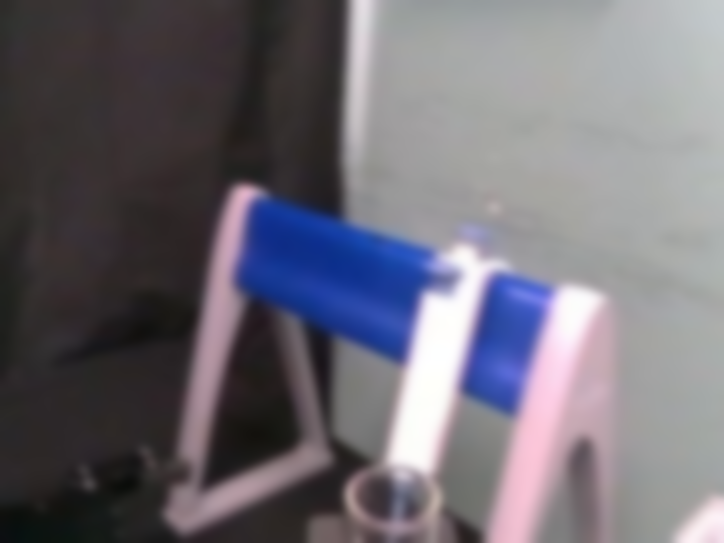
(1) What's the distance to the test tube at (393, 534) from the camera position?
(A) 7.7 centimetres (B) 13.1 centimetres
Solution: (B) 13.1 centimetres
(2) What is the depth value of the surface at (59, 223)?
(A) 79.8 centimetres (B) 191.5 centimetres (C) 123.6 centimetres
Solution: (A) 79.8 centimetres
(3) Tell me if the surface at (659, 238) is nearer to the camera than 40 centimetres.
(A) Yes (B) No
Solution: (B) No
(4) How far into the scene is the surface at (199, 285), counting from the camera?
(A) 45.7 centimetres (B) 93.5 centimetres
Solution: (B) 93.5 centimetres
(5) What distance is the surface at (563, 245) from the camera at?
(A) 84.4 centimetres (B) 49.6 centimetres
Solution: (A) 84.4 centimetres
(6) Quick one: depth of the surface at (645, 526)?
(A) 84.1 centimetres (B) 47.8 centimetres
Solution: (A) 84.1 centimetres
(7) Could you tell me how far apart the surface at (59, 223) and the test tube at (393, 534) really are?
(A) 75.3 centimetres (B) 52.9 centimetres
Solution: (A) 75.3 centimetres
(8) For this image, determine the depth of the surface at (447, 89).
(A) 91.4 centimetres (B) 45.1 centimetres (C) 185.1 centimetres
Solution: (A) 91.4 centimetres
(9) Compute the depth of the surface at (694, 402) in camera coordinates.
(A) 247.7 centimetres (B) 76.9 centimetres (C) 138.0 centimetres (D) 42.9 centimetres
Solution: (B) 76.9 centimetres
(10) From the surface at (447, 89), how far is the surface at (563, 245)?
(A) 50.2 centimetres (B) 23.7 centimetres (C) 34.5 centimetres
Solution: (B) 23.7 centimetres
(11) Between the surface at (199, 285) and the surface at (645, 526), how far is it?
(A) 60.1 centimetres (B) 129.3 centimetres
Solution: (A) 60.1 centimetres
